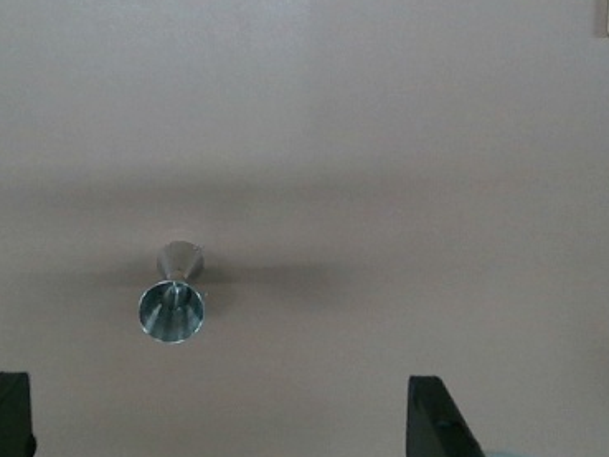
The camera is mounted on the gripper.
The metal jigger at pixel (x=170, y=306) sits 0.317 meters from the gripper's fingertips.
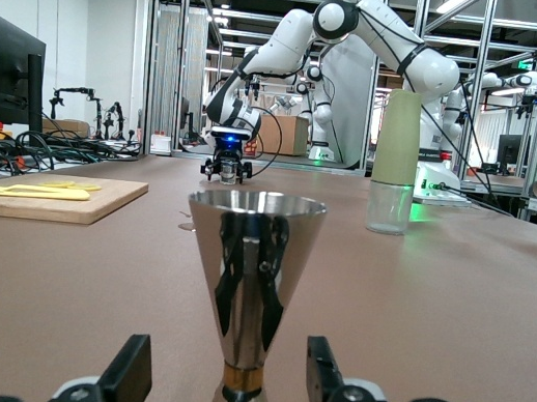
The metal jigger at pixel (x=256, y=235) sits 0.068 meters from the gripper's fingertips.
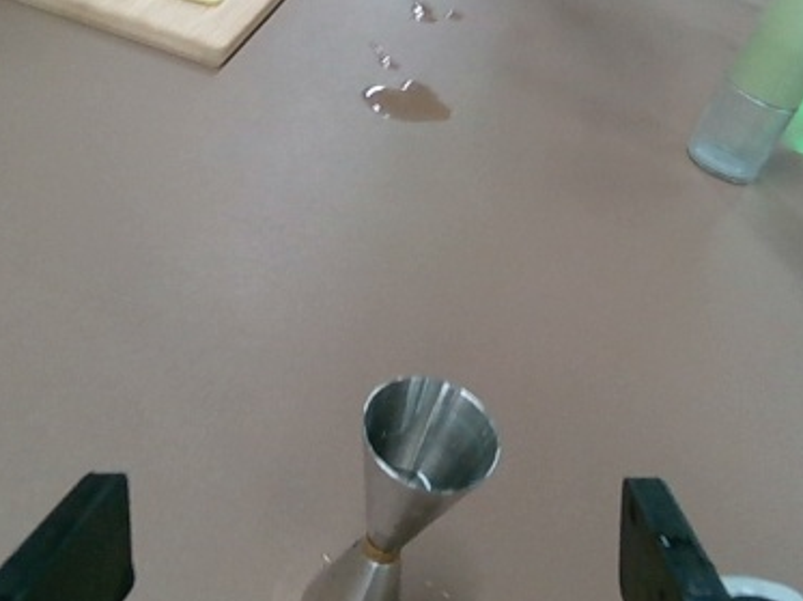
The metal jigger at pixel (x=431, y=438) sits 0.129 meters from the gripper's fingertips.
